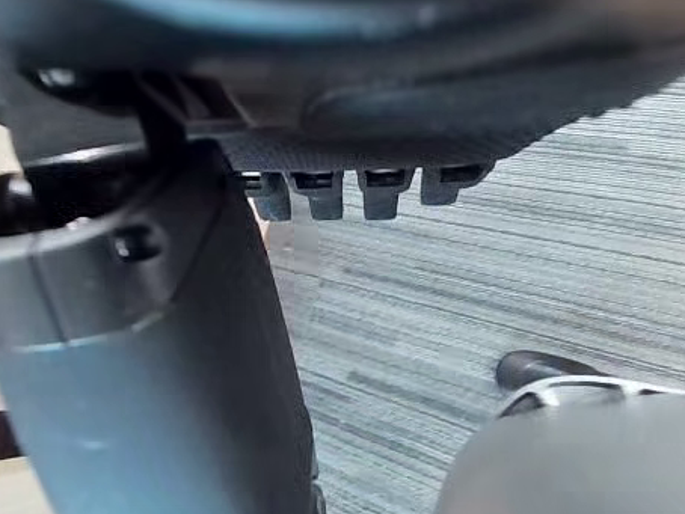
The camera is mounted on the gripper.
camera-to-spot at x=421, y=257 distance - 65.8 centimetres.
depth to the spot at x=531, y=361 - 56.2 centimetres.
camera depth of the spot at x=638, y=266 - 56.4 centimetres.
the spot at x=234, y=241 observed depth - 6.3 centimetres.
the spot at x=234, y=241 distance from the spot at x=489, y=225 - 61.5 centimetres.
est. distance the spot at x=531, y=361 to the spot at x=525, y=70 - 56.7 centimetres.
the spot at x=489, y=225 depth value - 63.6 centimetres.
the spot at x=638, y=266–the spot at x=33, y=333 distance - 64.7 centimetres.
